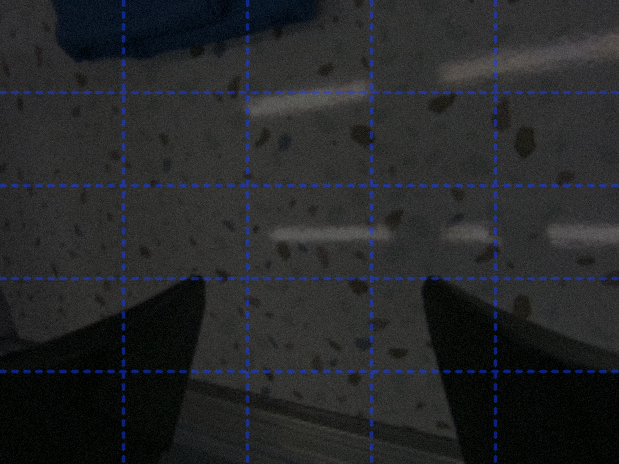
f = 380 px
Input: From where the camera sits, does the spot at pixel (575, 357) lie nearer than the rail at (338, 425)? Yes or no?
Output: yes
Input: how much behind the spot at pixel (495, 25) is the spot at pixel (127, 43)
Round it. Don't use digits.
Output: nine centimetres
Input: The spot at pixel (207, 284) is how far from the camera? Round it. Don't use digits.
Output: forty-two centimetres
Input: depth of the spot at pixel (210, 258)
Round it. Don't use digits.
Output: forty centimetres
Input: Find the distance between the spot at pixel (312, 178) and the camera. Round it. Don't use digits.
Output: thirty-two centimetres
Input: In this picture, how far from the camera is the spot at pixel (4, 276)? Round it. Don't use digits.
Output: sixty-two centimetres
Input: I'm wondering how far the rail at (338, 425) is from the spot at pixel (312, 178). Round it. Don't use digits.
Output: twenty-five centimetres
